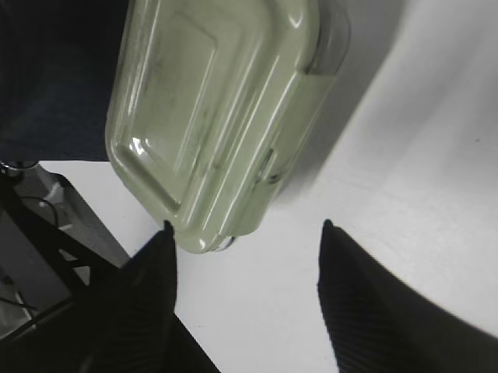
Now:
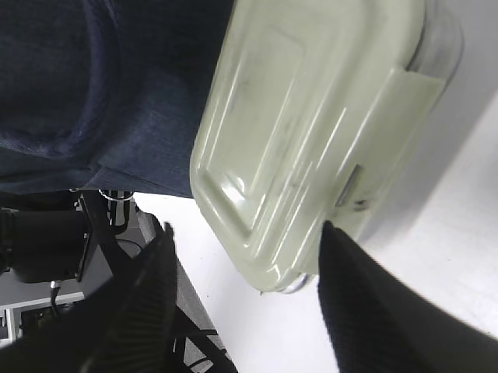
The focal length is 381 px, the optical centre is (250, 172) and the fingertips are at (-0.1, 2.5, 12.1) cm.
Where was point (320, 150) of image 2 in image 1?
[238, 138]
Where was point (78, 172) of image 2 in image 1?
out of view
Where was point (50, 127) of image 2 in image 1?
out of view
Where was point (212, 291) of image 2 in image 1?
[135, 242]
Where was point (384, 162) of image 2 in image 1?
[290, 143]
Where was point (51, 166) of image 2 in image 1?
out of view
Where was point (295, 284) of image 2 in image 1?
[224, 243]
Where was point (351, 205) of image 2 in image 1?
[266, 180]
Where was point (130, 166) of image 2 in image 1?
[34, 138]
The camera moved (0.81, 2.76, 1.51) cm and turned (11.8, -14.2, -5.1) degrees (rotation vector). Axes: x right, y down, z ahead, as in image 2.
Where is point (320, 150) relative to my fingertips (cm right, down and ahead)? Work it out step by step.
Same point in image 1: (238, 138)
Lens distortion: small
Without the rotation = (238, 138) rotated by (-11.8, 14.2, 5.1) degrees = (334, 221)
Shift in y = 221 − 150 = 71 px
Pixels from centre = 221 − 172 = 49 px
Depth = (focal length × move down − pixels from centre × move ahead) ÷ shift = (381 × 2.76 − 49 × 1.51) ÷ 71 = (1051.56 − 73.99) ÷ 71 = 977.57 ÷ 71 = 13.8 cm
Right of the camera = (x − centre x) × depth ÷ focal length = (320 − 250) × 13.8 ÷ 381 = 2.5 cm
Down from the camera = (y − centre y) × depth ÷ focal length = (150 − 172) × 13.8 ÷ 381 = -0.8 cm
Offset = (right, down, depth) − fingertips = (2.5, -0.8, 13.8) − (-0.1, 2.5, 12.1) = (2.6, -3.3, 1.7) cm
Between the fingers? no
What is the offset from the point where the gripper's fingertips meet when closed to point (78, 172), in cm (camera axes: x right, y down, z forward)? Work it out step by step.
Same point in image 1: out of view, so can't triangulate
Estimated depth ≈ 27.6 cm
Right of the camera = (x − centre x) × depth ÷ focal length = (78 − 250) × 27.6 ÷ 381 = -12.5 cm
Down from the camera = (y − centre y) × depth ÷ focal length = (172 − 172) × 27.6 ÷ 381 = 0.0 cm
Offset = (right, down, depth) − fingertips = (-12.5, 0.0, 27.6) − (-0.1, 2.5, 12.1) = (-12.4, -2.5, 15.5) cm
Between the fingers? no
